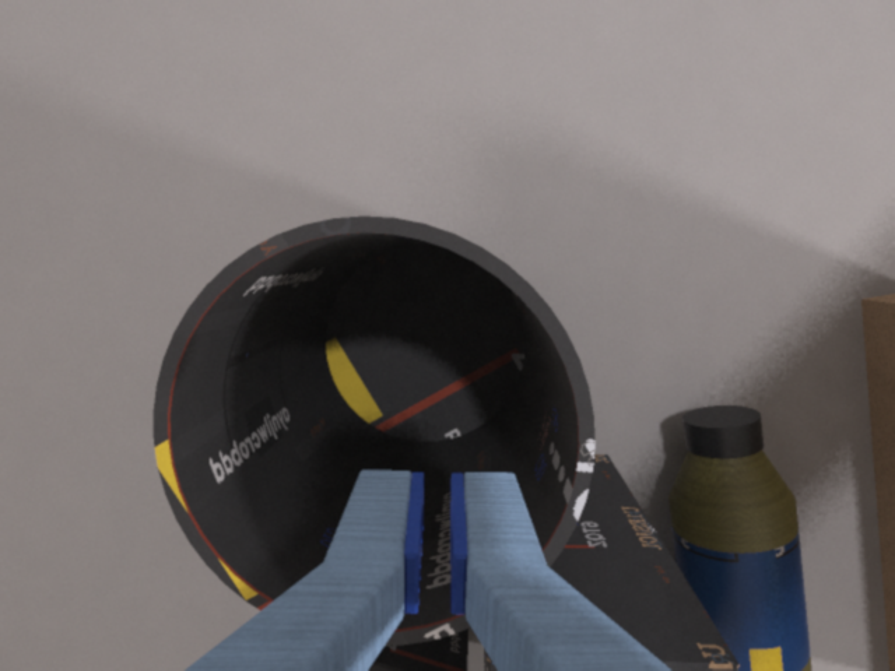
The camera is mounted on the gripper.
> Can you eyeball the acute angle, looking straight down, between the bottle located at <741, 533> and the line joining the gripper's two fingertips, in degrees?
79 deg
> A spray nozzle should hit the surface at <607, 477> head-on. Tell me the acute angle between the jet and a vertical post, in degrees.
90 deg
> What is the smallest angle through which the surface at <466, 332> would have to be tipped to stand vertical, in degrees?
90 deg
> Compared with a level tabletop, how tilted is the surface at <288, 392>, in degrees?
89 deg
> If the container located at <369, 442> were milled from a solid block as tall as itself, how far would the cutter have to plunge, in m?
0.136 m
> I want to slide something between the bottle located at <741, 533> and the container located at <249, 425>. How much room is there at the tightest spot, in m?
0.066 m
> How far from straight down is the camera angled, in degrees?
9 deg
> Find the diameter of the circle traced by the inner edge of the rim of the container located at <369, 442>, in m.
0.094 m
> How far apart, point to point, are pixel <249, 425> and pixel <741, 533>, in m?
0.188 m
